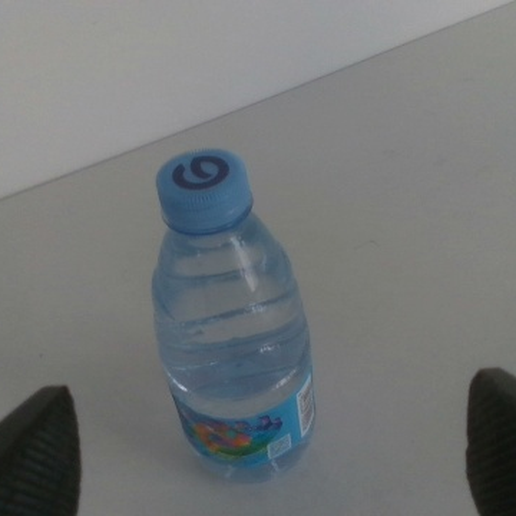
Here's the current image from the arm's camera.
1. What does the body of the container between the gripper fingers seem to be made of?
Clear plastic
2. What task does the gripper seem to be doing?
It seems to be approaching a small water bottle to pick it up.
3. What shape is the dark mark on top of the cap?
A swirl or spiral
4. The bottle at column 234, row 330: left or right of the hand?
left
